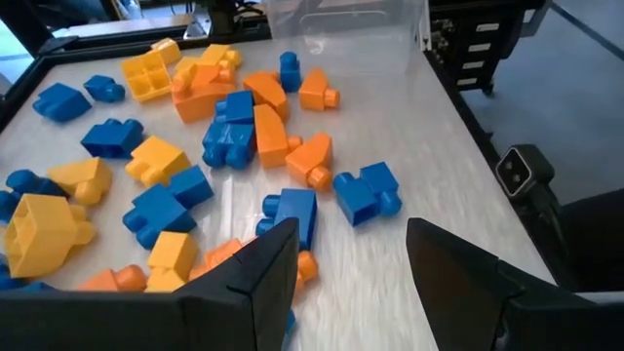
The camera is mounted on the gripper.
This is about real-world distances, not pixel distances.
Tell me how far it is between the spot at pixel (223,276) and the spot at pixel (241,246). 26.9 centimeters.
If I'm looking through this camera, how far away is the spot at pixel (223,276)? 6.5 centimeters.
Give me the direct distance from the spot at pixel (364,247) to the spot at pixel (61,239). 32.4 centimeters.
